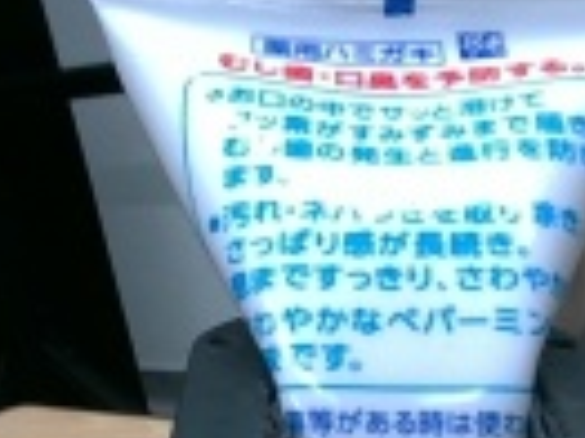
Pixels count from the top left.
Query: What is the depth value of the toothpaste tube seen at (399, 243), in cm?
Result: 9.0 centimeters
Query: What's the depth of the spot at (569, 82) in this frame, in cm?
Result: 9.3 centimeters
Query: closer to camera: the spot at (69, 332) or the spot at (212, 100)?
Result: the spot at (212, 100)
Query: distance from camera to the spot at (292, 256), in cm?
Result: 9.1 centimeters
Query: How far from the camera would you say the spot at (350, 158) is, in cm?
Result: 9.3 centimeters
